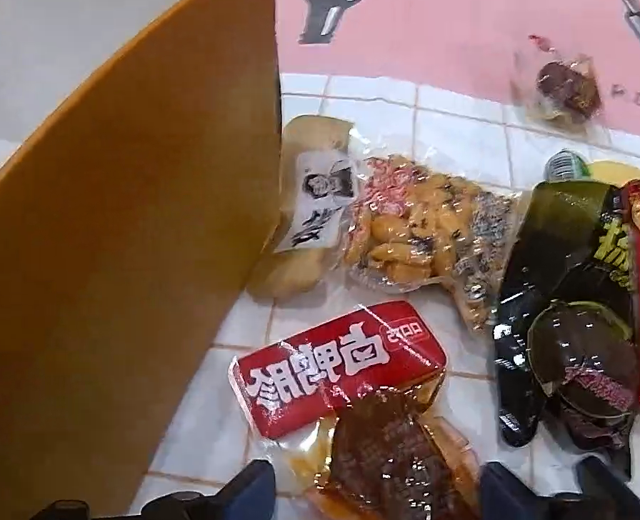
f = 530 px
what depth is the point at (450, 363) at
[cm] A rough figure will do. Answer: 19 cm, roughly.
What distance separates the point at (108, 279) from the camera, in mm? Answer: Roughly 116 mm from the viewpoint.
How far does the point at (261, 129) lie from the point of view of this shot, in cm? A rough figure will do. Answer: 17 cm from the camera.
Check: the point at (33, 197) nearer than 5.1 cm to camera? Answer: No.
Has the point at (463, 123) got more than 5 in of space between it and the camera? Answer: Yes.
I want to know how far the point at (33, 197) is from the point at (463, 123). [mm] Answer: My estimate is 231 mm.
